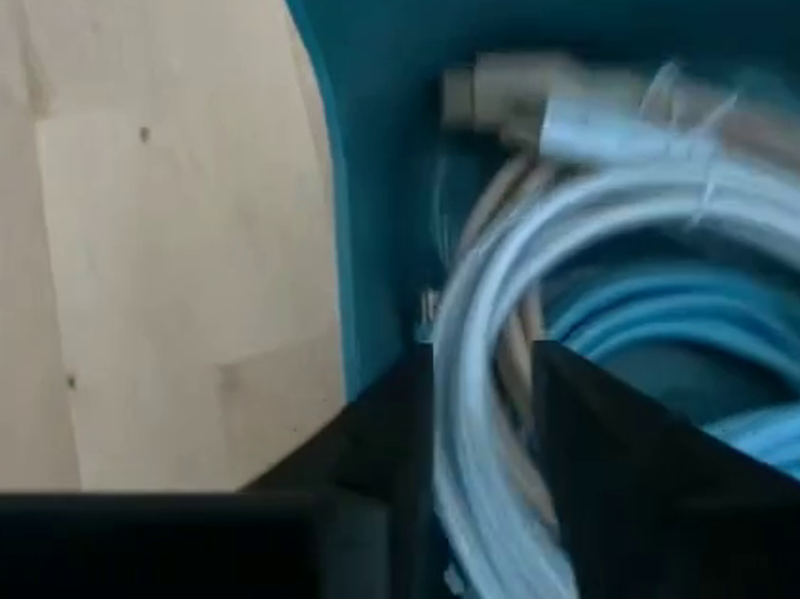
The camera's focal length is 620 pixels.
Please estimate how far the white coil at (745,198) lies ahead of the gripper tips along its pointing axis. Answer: Estimated 52 millimetres.
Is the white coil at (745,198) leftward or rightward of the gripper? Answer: Right, judging by the image.
